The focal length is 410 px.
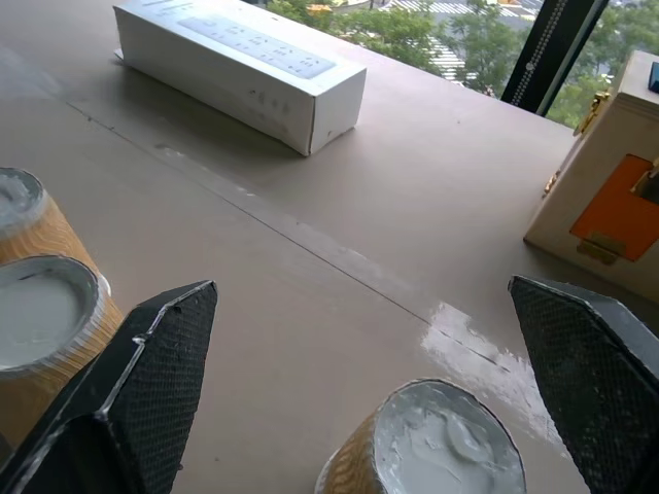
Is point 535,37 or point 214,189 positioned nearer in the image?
point 214,189

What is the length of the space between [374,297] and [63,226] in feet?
0.61

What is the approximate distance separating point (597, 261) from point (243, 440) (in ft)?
0.91

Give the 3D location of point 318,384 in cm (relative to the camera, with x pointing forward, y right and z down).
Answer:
(22.7, -0.3, 7.6)

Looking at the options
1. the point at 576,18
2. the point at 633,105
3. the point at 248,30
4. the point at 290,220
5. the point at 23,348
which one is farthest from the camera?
the point at 576,18

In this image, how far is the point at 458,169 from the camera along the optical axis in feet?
1.32

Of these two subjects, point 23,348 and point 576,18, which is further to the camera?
point 576,18

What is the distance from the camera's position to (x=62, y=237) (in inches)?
7.66

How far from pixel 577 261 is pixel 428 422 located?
0.805 ft

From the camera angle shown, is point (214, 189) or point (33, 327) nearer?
point (33, 327)

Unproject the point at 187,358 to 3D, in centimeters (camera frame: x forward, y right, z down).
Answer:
(8.2, -2.8, 2.2)

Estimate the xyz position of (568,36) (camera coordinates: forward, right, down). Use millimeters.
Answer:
(608, 371, -322)

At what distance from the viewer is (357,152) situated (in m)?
0.40

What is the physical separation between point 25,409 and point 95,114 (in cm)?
33.5

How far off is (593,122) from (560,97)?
46.2cm

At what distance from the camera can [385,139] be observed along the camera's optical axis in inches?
16.80

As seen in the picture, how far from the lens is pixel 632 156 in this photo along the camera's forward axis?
25.4cm

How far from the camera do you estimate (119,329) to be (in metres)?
0.07

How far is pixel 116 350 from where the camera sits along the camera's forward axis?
0.212 ft

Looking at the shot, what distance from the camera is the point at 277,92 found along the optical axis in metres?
0.36

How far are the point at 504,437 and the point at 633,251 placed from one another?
224 mm

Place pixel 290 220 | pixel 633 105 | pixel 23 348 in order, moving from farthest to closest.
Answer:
pixel 290 220, pixel 633 105, pixel 23 348

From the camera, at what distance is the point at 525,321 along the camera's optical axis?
3.71 inches
